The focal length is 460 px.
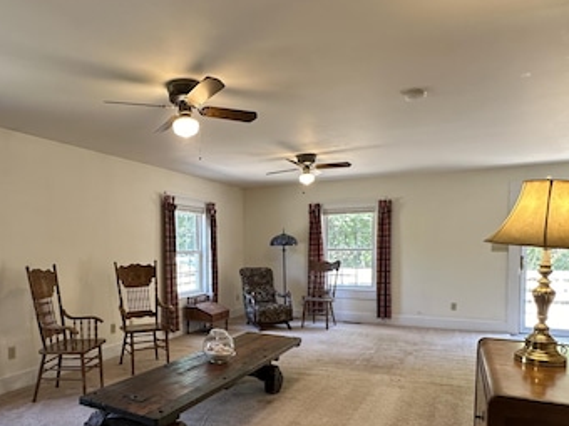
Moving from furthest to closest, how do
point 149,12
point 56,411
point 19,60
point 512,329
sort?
point 512,329 → point 56,411 → point 19,60 → point 149,12

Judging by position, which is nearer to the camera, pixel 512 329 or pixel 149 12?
pixel 149 12

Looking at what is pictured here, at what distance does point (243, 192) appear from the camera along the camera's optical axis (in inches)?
319

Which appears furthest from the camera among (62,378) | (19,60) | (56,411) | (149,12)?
(62,378)

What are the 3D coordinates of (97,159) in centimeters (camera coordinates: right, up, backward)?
(-205, 57, -489)

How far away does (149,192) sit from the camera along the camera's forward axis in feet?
18.7

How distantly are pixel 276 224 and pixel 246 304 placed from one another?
162cm

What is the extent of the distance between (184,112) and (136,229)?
282cm

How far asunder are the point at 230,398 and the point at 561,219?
106 inches

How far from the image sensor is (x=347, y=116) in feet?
13.0

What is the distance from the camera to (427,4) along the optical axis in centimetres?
224

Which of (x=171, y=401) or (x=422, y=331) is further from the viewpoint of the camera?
(x=422, y=331)

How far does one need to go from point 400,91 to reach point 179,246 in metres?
4.03

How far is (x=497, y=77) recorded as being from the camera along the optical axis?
321cm

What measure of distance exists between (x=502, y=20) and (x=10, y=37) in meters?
2.36

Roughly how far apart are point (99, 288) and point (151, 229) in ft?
3.75

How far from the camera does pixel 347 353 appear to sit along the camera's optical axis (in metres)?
5.23

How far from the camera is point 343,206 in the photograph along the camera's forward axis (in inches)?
296

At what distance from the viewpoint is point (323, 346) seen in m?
5.57

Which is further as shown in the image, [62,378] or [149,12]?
[62,378]

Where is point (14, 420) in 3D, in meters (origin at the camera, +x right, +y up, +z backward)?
(-1.96, -1.50, -2.95)

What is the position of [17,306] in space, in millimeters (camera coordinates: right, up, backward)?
(-2414, -842, -3797)

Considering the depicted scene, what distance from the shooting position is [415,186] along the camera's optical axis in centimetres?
717
